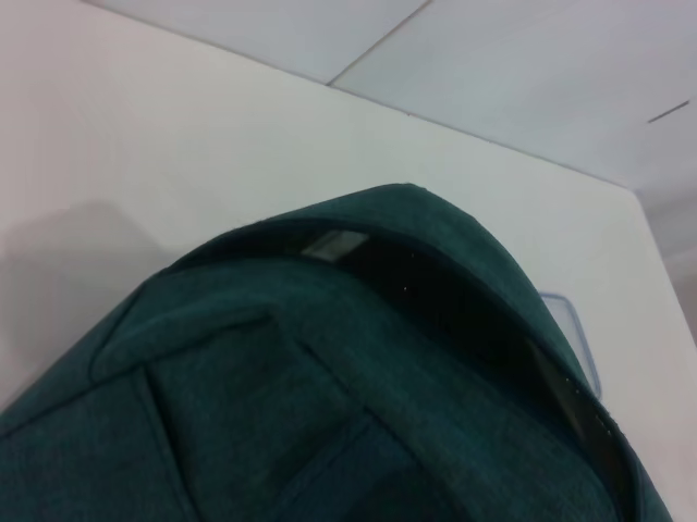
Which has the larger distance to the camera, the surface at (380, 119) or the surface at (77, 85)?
the surface at (380, 119)
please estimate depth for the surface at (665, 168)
about 84.4 centimetres
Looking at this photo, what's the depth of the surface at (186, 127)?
about 39.9 centimetres
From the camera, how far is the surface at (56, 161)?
about 33.0 centimetres
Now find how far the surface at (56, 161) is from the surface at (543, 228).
about 50.3 centimetres
